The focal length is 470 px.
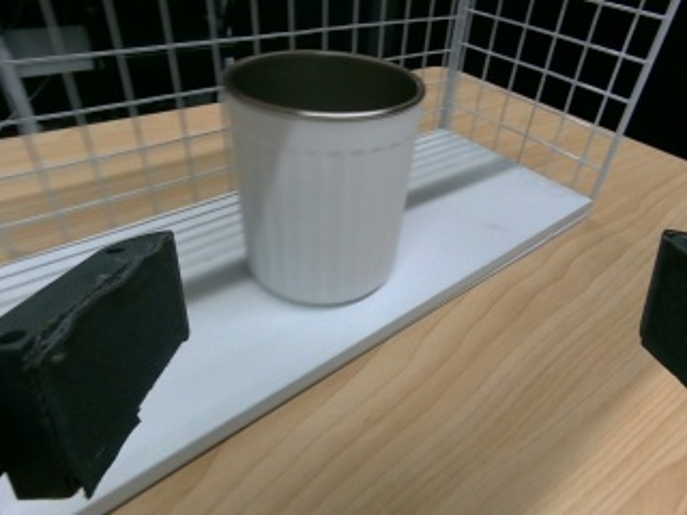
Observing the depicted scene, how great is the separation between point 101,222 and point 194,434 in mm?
184

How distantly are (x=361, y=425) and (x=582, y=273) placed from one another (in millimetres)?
190

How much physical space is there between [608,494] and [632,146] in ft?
1.372

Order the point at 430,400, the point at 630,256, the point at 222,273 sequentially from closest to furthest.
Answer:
the point at 430,400 → the point at 222,273 → the point at 630,256

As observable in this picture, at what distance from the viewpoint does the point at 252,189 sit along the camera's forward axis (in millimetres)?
214

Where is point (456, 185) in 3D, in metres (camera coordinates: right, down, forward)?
(0.088, -0.056, 0.355)

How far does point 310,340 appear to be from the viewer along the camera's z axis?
0.745 ft

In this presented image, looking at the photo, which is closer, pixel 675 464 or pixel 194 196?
pixel 675 464

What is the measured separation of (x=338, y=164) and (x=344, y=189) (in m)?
0.013

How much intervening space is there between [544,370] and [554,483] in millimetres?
62

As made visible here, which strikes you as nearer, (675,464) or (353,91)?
(675,464)

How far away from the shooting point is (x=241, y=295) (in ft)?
0.821

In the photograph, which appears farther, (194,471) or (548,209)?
(548,209)

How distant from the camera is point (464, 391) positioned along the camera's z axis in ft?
0.724

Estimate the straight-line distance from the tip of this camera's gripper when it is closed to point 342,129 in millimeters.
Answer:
92

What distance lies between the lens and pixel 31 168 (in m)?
0.364

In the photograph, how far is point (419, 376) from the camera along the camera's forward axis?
0.226 metres

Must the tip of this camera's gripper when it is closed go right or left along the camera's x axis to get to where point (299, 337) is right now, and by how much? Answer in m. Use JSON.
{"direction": "left", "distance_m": 0.040}

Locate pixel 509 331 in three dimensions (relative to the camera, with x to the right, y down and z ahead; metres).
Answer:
(0.093, 0.041, 0.253)

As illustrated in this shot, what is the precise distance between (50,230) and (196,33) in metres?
0.962

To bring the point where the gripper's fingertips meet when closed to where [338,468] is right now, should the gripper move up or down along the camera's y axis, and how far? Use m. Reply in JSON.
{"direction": "down", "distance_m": 0.083}

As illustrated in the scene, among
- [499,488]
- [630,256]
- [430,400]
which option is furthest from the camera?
[630,256]

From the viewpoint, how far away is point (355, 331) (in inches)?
9.14

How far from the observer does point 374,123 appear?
0.612 ft

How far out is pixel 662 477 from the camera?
18.9 cm

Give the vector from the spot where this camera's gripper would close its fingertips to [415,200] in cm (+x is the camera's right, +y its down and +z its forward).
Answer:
(3.4, -4.3, 22.4)

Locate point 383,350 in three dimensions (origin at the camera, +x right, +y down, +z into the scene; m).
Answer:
(0.021, 0.048, 0.238)
